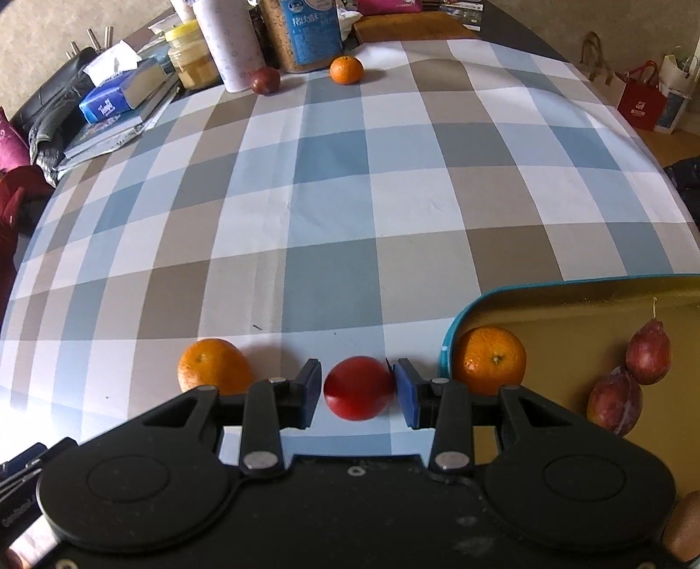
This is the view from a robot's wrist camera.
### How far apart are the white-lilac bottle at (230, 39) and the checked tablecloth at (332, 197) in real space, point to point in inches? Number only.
10.9

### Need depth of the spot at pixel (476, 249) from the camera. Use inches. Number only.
8.4

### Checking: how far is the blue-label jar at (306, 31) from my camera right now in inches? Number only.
11.9

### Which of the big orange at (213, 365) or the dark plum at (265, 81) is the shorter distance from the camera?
big orange

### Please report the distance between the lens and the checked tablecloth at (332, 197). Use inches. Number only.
9.8

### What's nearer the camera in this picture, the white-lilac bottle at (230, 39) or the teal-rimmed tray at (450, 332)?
teal-rimmed tray

